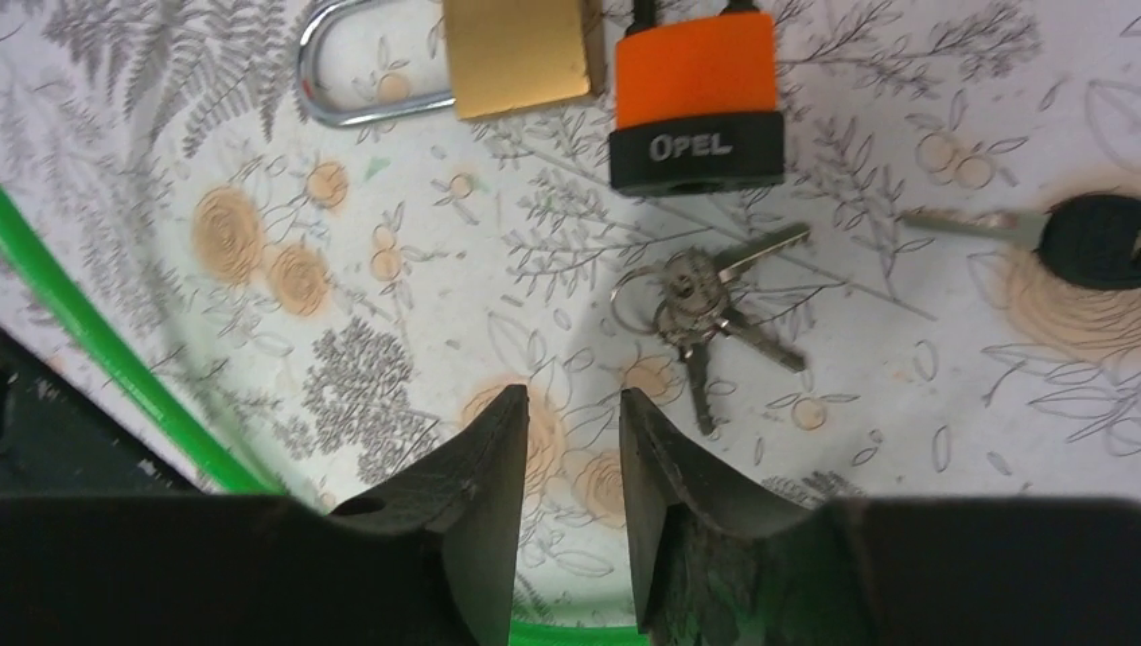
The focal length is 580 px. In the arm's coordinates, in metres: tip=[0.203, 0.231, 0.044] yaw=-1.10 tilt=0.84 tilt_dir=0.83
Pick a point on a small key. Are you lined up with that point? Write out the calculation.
Small key: pixel (1083, 236)
Going straight down, the gripper lands at: (619, 374)
Gap right in the picture ≈ 0.115 m
Gap up in the picture ≈ 0.041 m
Picture right, in the arm's axes = (cos(yaw), sin(yaw)) = (cos(-1.10), sin(-1.10)) = (0.454, -0.891)
Picture up, in the arm's axes = (-sin(yaw), cos(yaw)) = (0.891, 0.454)
Move = gap right × picture right + gap up × picture up = 0.115 × (0.454, -0.891) + 0.041 × (0.891, 0.454) = (0.089, -0.084) m
Goal = tip + move = (0.203, 0.231) + (0.089, -0.084) = (0.292, 0.147) m
Distance to move = √(0.089² + (-0.084)²) = 0.122 m
Lined up (within 0.02 m)? 0.122 ≥ 0.02, so no
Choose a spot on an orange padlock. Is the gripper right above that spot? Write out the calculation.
Orange padlock: pixel (698, 121)
Going straight down, the gripper lands at: (619, 374)
Gap right in the picture ≈ 0.028 m
Gap up in the picture ≈ 0.071 m
Picture right, in the arm's axes = (cos(yaw), sin(yaw)) = (cos(-1.10), sin(-1.10)) = (0.454, -0.891)
Picture up, in the arm's axes = (-sin(yaw), cos(yaw)) = (0.891, 0.454)
Move = gap right × picture right + gap up × picture up = 0.028 × (0.454, -0.891) + 0.071 × (0.891, 0.454) = (0.076, 0.007) m
Goal = tip + move = (0.203, 0.231) + (0.076, 0.007) = (0.279, 0.238) m
Distance to move = √(0.076² + 0.007²) = 0.076 m
Lined up (within 0.02 m)? 0.076 ≥ 0.02, so no
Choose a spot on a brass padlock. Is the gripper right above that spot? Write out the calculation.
Brass padlock: pixel (525, 46)
Going straight down, the gripper lands at: (619, 374)
Gap right in the picture ≈ -0.023 m
Gap up in the picture ≈ 0.097 m
Picture right, in the arm's axes = (cos(yaw), sin(yaw)) = (cos(-1.10), sin(-1.10)) = (0.454, -0.891)
Picture up, in the arm's axes = (-sin(yaw), cos(yaw)) = (0.891, 0.454)
Move = gap right × picture right + gap up × picture up = -0.023 × (0.454, -0.891) + 0.097 × (0.891, 0.454) = (0.076, 0.065) m
Goal = tip + move = (0.203, 0.231) + (0.076, 0.065) = (0.279, 0.296) m
Distance to move = √(0.076² + 0.065²) = 0.100 m
Lined up (within 0.02 m)? 0.100 ≥ 0.02, so no
